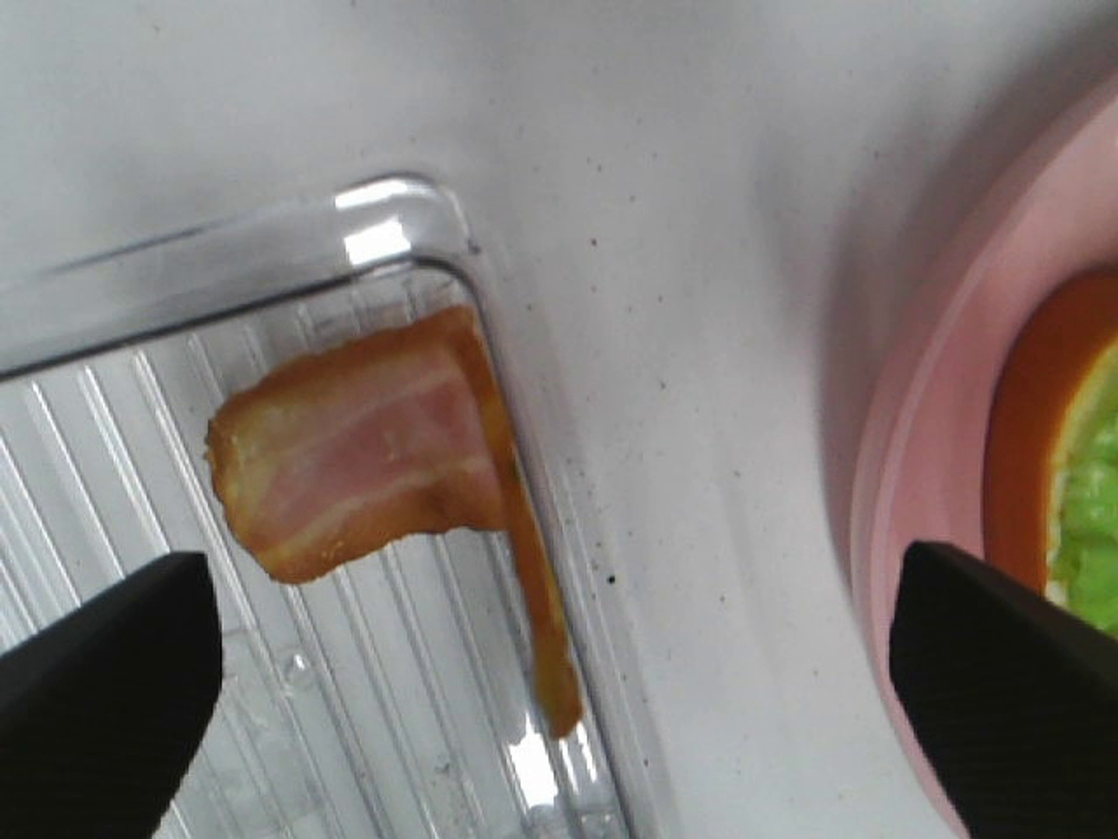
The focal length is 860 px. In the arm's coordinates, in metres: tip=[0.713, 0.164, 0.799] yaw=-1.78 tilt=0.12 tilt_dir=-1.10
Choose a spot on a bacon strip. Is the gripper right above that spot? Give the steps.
Bacon strip: at (374, 441)
Where the gripper would land: (523, 450)
Gap right in the picture ≈ -0.029 m
Gap up in the picture ≈ 0.004 m
Picture right, in the arm's axes = (cos(yaw), sin(yaw)) = (cos(-1.78), sin(-1.78)) = (-0.208, -0.978)
Picture up, in the arm's axes = (-sin(yaw), cos(yaw)) = (0.978, -0.208)
Move = gap right × picture right + gap up × picture up = -0.029 × (-0.208, -0.978) + 0.004 × (0.978, -0.208) = (0.010, 0.028) m
Target = tip + move = (0.713, 0.164) + (0.010, 0.028) = (0.723, 0.192) m
Length of the move = √(0.010² + 0.028²) = 0.030 m
Lined up (within 0.02 m)? 0.030 ≥ 0.02, so no
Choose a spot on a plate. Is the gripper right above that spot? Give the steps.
Plate: at (1042, 228)
Where the gripper would land: (523, 450)
Gap right in the picture ≈ 0.104 m
Gap up in the picture ≈ 0.048 m
Picture right, in the arm's axes = (cos(yaw), sin(yaw)) = (cos(-1.78), sin(-1.78)) = (-0.208, -0.978)
Picture up, in the arm's axes = (-sin(yaw), cos(yaw)) = (0.978, -0.208)
Move = gap right × picture right + gap up × picture up = 0.104 × (-0.208, -0.978) + 0.048 × (0.978, -0.208) = (0.025, -0.112) m
Target = tip + move = (0.713, 0.164) + (0.025, -0.112) = (0.738, 0.052) m
Length of the move = √(0.025² + (-0.112)²) = 0.115 m
Lined up (within 0.02 m)? 0.115 ≥ 0.02, so no
